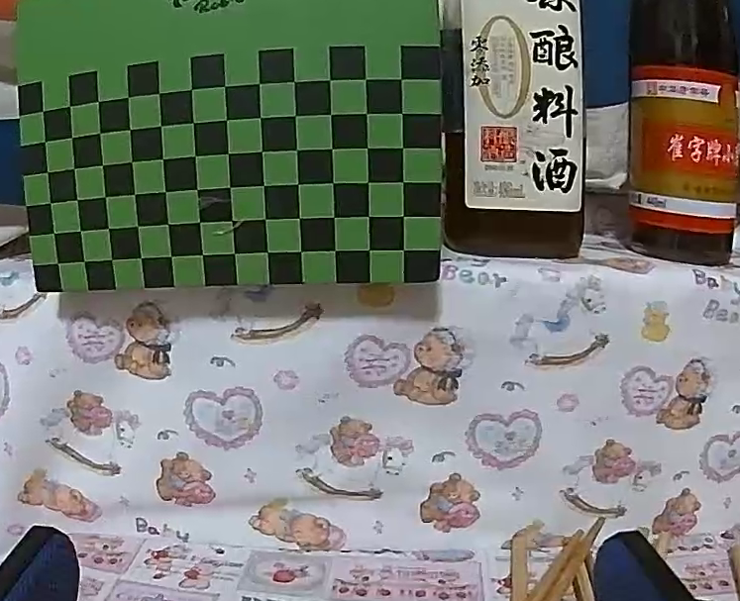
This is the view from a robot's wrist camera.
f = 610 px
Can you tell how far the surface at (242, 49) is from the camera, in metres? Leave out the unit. 0.213
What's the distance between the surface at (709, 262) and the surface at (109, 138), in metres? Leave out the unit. 0.294
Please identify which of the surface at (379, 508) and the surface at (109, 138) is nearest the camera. surface at (109, 138)
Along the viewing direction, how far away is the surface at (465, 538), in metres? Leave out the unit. 0.292
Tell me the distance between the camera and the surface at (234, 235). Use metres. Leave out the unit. 0.233
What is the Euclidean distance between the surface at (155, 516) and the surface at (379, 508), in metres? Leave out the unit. 0.117
